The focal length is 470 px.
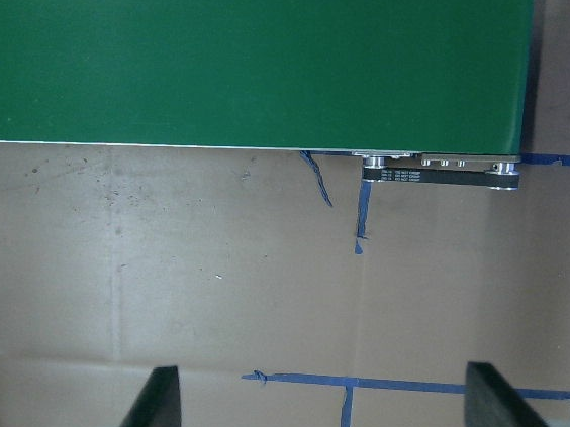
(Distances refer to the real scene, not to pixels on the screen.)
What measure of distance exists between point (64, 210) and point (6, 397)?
225mm

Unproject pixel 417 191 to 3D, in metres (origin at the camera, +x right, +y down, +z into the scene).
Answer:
(0.128, -0.022, 0.454)

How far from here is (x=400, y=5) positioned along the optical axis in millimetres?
361

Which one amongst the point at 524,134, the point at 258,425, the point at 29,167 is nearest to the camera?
the point at 524,134

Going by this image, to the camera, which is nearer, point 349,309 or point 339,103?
point 339,103

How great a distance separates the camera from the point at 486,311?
471 mm

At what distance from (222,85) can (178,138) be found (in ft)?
0.19

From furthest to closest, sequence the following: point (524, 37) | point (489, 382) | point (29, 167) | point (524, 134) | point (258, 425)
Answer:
point (258, 425) > point (29, 167) > point (524, 134) > point (524, 37) > point (489, 382)

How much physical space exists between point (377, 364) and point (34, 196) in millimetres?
389

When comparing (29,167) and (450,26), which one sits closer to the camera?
(450,26)

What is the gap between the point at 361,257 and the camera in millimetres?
469

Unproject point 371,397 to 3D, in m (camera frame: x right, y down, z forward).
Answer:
(0.090, 0.192, 0.493)

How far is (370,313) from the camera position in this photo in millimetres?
478

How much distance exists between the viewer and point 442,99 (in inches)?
14.62

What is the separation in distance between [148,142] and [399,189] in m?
0.24

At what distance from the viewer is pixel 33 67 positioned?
0.38m

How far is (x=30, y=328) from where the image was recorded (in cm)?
50.1

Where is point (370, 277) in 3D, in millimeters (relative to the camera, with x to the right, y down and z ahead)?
(85, 64, 471)

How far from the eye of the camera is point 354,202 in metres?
0.46

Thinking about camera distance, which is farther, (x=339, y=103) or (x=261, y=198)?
(x=261, y=198)

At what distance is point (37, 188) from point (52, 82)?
0.14m

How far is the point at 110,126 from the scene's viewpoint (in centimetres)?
38.7

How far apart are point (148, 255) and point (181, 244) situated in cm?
3.7
